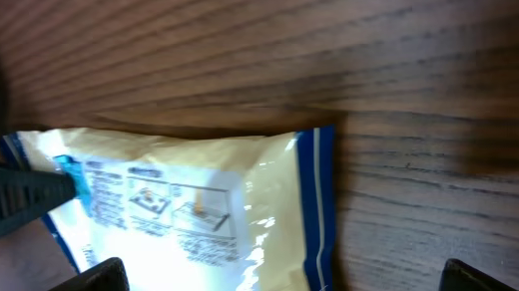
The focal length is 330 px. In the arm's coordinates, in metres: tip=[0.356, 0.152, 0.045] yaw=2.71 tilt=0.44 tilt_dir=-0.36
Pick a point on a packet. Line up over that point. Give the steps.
Packet: at (210, 210)
Going straight down, the gripper lands at: (328, 201)
Gap right in the image ≈ -0.045 m
Gap up in the image ≈ -0.005 m
Image right, in the arm's axes = (cos(yaw), sin(yaw)) = (cos(2.71), sin(2.71)) = (-0.908, 0.418)
Image up, in the arm's axes = (-sin(yaw), cos(yaw)) = (-0.418, -0.908)
Move = gap right × image right + gap up × image up = -0.045 × (-0.908, 0.418) + (-0.005) × (-0.418, -0.908) = (0.043, -0.014) m
Target = tip + move = (0.356, 0.152) + (0.043, -0.014) = (0.399, 0.138) m
Distance to move = √(0.043² + (-0.014)²) = 0.045 m
Already lined up (within 0.02 m)? 0.045 ≥ 0.02, so no
